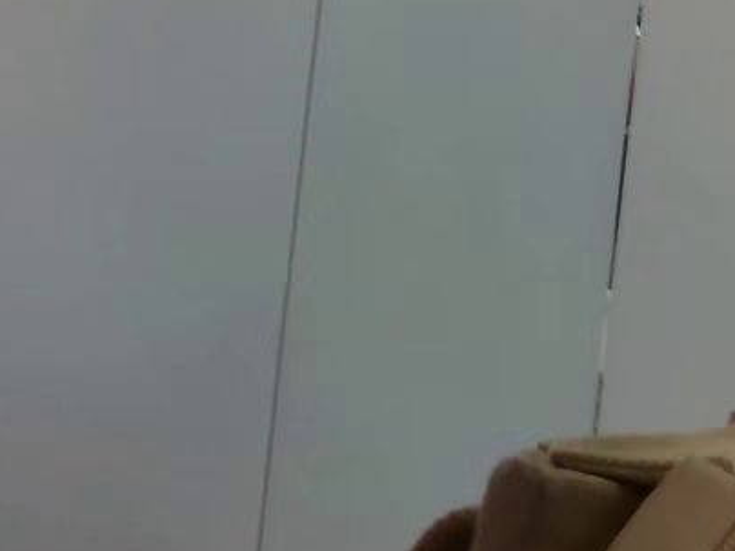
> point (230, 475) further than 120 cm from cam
Nope
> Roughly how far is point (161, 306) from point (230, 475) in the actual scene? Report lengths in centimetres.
Best guess: 11.1 cm.
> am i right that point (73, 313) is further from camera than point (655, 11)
Nope
